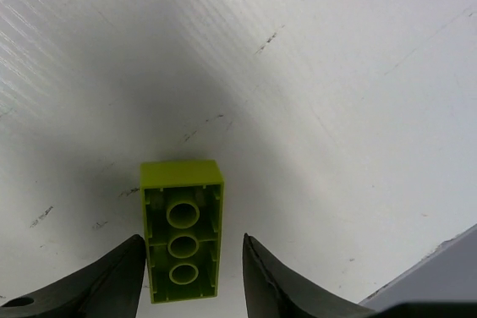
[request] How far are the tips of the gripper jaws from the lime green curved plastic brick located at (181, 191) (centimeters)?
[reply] 3.1
